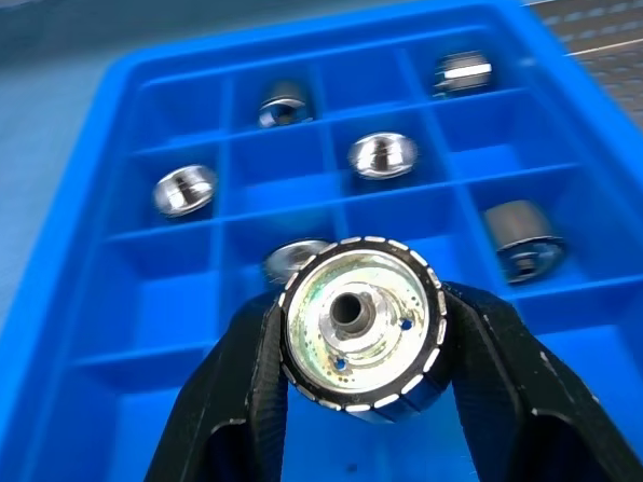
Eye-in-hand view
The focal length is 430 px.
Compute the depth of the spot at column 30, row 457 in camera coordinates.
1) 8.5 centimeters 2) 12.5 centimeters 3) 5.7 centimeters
2
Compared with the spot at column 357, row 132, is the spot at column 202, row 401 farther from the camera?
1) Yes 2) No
2
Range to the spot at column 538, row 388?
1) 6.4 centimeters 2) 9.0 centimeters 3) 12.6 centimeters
1
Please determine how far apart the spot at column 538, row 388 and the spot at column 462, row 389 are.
2.3 centimeters
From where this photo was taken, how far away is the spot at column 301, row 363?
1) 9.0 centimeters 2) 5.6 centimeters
1
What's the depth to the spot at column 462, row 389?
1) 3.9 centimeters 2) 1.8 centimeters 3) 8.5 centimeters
3
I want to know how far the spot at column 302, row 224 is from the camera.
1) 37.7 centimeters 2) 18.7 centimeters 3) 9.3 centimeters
2
